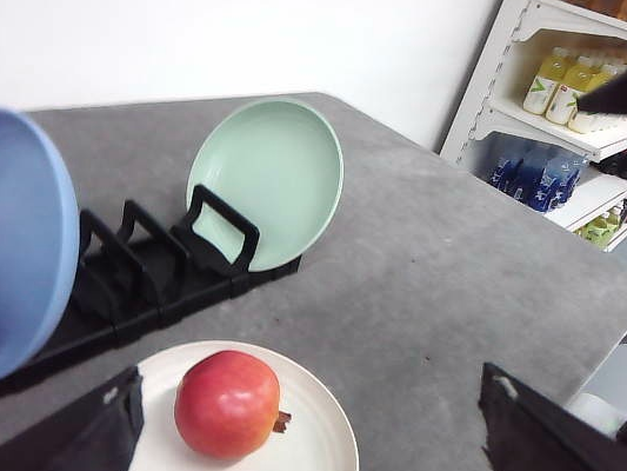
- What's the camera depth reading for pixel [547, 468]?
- Around 9.5 cm.
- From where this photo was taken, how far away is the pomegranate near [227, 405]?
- Around 37.6 cm.
